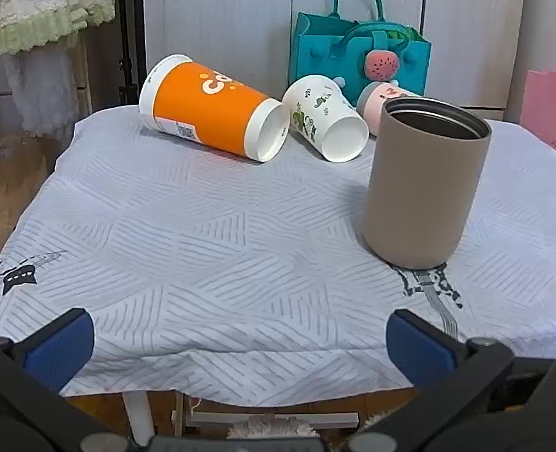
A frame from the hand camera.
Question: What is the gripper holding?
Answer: The gripper isn't holding anything.

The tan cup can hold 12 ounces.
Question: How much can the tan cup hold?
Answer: The tan cup can hold 12 ounces.

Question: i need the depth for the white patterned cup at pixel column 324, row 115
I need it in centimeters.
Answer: 43.1

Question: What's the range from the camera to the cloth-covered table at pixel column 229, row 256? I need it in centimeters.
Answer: 30.7

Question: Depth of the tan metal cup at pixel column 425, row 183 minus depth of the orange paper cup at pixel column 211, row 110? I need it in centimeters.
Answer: -14.3

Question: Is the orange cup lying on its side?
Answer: Yes, it's on its side.

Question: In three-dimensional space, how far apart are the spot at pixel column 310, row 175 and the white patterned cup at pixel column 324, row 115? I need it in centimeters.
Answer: 6.3

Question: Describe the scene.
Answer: Several cups sit on a surface covered with a pale patterned cloth, some lying on their sides and one standing upright. A teal bag is behind them. Two dark gripper fingers with blue pads reach in from the bottom of the view.

